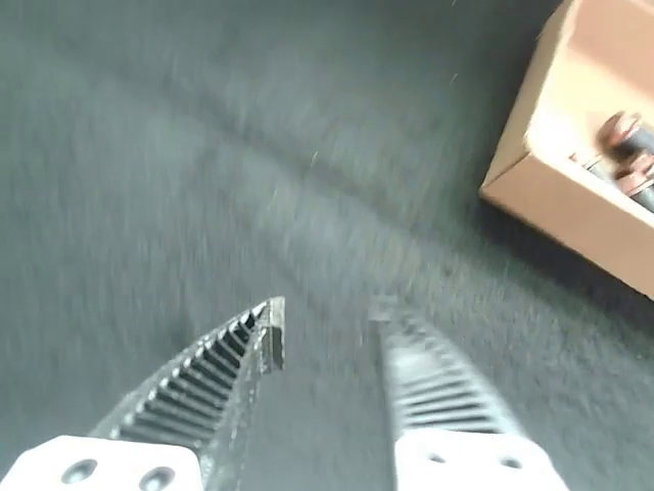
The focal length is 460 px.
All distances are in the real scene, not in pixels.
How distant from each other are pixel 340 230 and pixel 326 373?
59mm

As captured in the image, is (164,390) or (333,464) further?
(333,464)

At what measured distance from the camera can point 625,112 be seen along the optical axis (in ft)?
0.840

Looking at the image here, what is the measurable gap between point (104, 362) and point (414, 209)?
0.452ft

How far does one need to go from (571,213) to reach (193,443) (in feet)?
0.538

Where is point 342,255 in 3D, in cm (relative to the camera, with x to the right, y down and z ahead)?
(1.1, 0.7, 19.1)

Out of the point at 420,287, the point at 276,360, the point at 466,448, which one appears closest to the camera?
the point at 466,448

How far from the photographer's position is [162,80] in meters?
0.200

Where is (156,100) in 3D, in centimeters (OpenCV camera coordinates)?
(-6.7, -5.8, 19.5)

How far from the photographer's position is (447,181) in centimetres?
22.1

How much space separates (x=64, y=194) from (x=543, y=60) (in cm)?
22.6

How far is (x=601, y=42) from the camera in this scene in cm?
25.6

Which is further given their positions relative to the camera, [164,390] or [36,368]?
[36,368]

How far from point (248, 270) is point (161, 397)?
0.303ft

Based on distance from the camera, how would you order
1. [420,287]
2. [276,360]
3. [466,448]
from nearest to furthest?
[466,448], [276,360], [420,287]

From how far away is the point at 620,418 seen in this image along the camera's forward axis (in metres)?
0.192

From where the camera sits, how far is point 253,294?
0.175 meters

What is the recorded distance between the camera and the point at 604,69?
26.3 centimetres

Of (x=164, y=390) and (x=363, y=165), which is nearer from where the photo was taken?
(x=164, y=390)

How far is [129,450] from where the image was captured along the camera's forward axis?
73mm

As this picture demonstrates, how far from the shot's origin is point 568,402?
0.190 m

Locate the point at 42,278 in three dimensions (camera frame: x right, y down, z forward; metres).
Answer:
(-0.093, 0.014, 0.158)

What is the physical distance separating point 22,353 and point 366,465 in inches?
4.68
